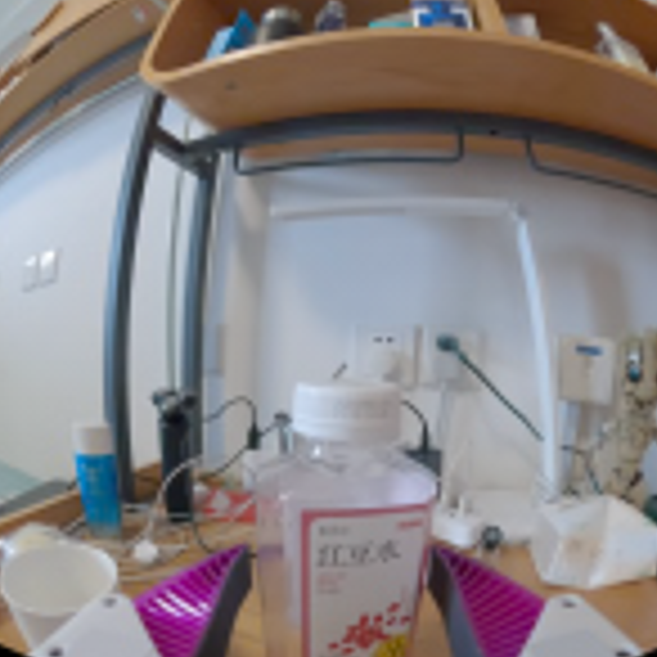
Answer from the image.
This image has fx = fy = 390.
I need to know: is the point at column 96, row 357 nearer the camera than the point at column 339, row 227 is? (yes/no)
No

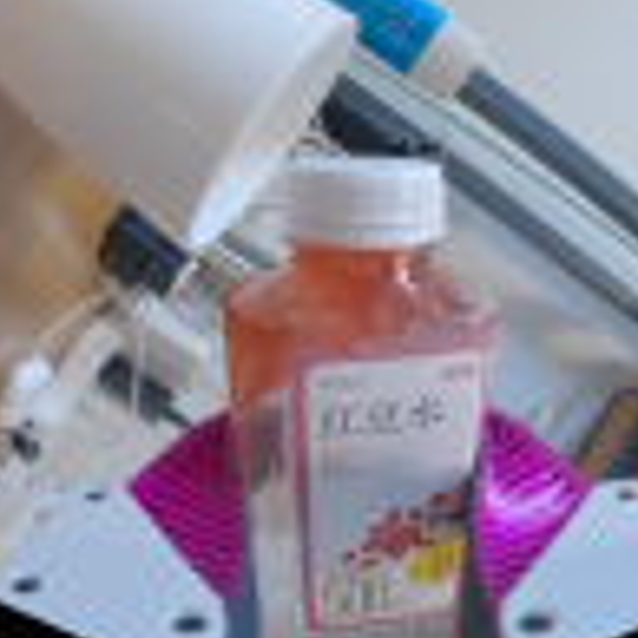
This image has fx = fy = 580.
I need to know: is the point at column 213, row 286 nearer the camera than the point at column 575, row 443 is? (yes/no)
Yes

